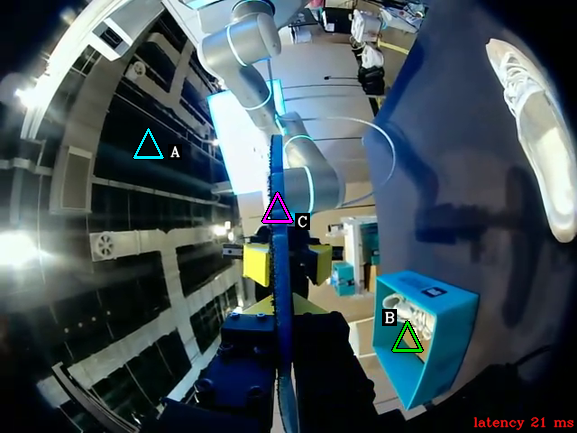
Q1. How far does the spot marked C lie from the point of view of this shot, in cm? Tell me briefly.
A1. It's about 8 cm away.

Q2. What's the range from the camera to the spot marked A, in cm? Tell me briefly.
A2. I'd say 335 cm.

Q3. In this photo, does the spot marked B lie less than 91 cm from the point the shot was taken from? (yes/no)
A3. yes

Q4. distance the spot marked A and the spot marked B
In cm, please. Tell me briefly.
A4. roughly 518 cm

